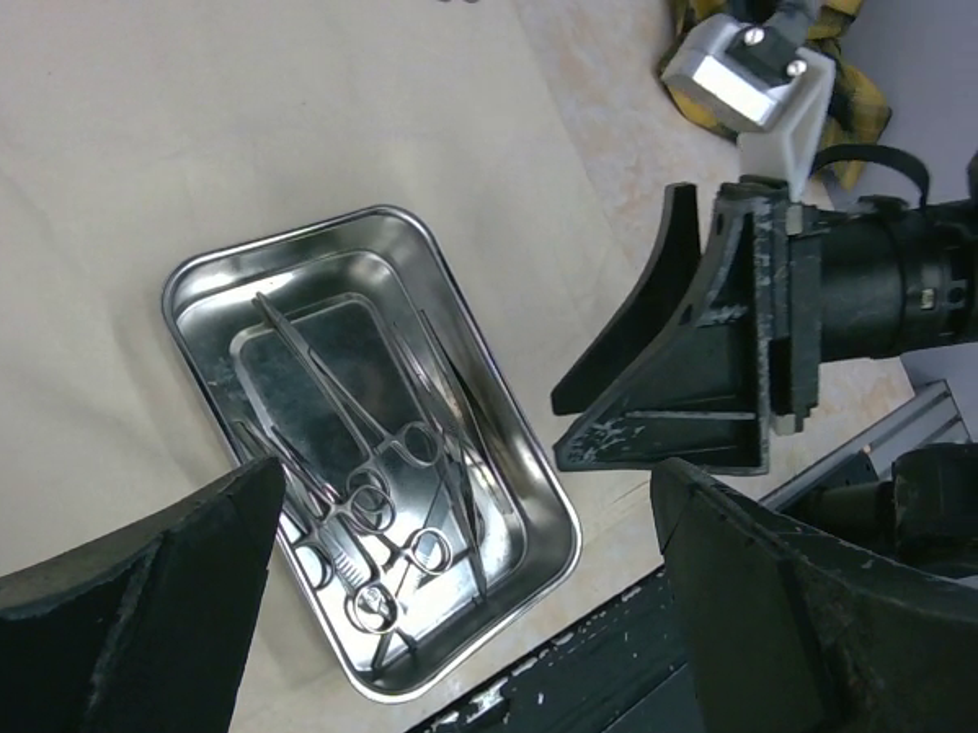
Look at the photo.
1. Quick one: fingertip distance to the tray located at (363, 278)? Reply in plain English.
My estimate: 0.272 m.
